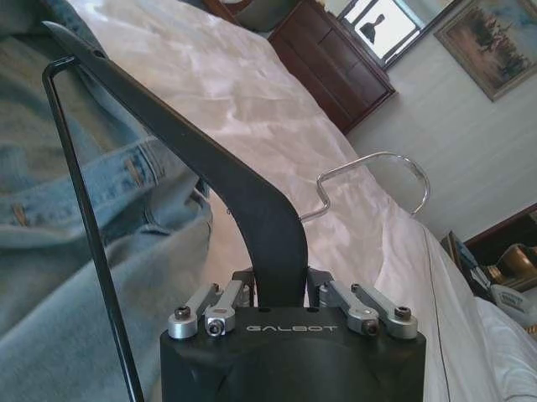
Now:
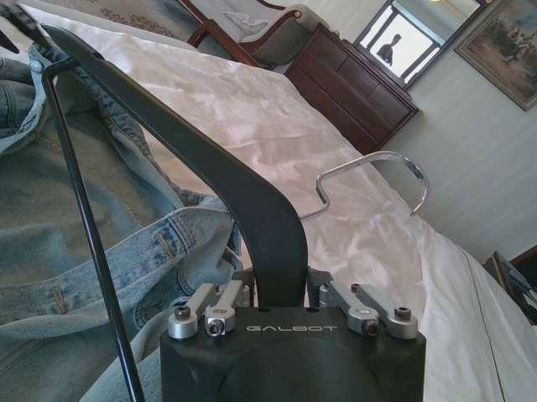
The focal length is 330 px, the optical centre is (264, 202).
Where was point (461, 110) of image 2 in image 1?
[434, 96]
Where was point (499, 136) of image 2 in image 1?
[467, 123]
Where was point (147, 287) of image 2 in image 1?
[113, 212]
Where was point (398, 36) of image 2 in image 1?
[382, 16]
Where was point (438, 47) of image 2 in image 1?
[419, 30]
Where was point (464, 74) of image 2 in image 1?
[441, 60]
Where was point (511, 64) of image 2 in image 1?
[485, 54]
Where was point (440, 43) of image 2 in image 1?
[421, 26]
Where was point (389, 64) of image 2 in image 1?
[371, 42]
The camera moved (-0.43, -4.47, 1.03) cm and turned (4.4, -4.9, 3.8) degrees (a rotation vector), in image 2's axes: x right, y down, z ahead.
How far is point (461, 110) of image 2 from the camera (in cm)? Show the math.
In image 1: (434, 96)
Lens distortion: small
Without the rotation = (434, 96) rotated by (-4.4, 4.9, -3.8) degrees = (460, 107)
Parallax in y = 107 - 110 = -3 px, too small to triangulate
Depth by eye ≈ 301.1 cm
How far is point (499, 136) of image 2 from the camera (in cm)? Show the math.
In image 1: (467, 123)
Lens distortion: small
Without the rotation = (467, 123) rotated by (-4.4, 4.9, -3.8) degrees = (499, 131)
Parallax in y = 131 - 136 = -5 px, too small to triangulate
Depth by eye ≈ 292.1 cm
